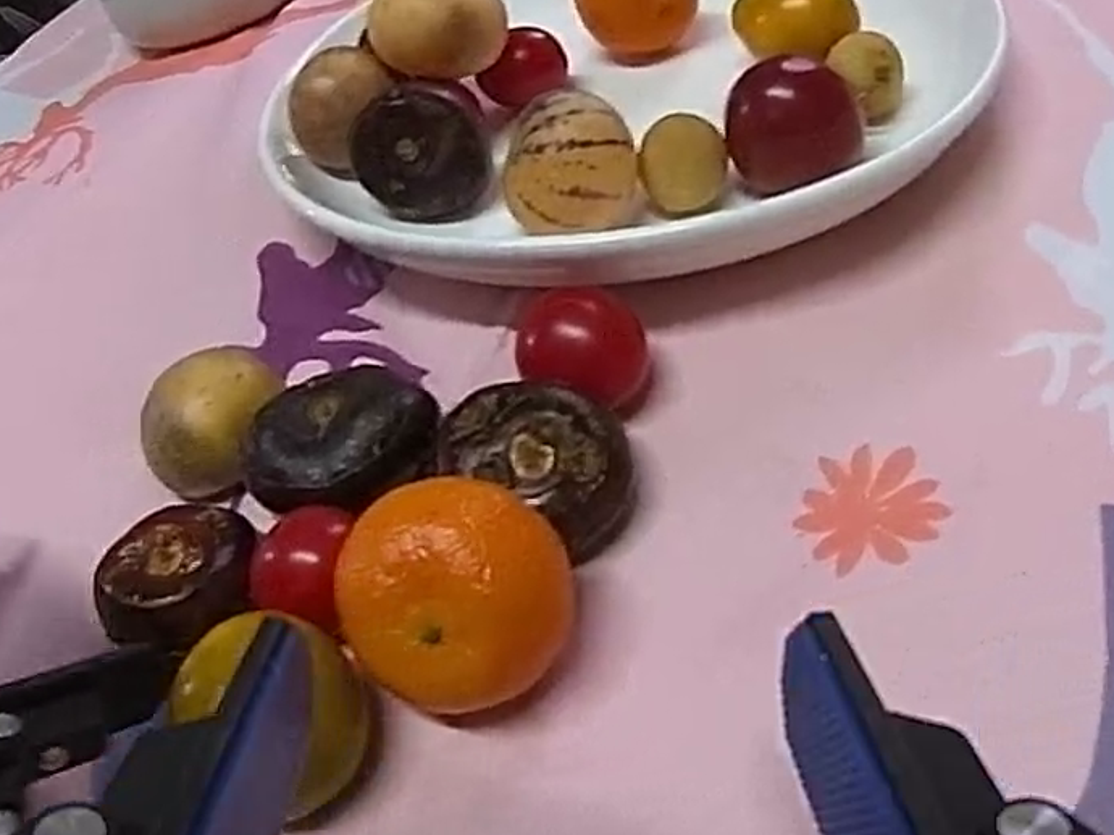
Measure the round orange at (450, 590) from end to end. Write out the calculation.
Actual size ≈ 4.6 cm
Opposite edges: (368, 508), (543, 683)
Size in the image = √((543 - 368)² + (683 - 508)²) = 247 px
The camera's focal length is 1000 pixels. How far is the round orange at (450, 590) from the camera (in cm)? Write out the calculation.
Depth = focal length × actual size / size in the image = 1000 × 4.6 / 247 = 18.6 cm
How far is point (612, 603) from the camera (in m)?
0.204
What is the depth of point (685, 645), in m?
0.193
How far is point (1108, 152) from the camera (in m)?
0.266
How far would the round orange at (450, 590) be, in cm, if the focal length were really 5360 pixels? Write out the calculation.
Depth = focal length × actual size / size in the image = 5360 × 4.6 / 247 = 99.8 cm
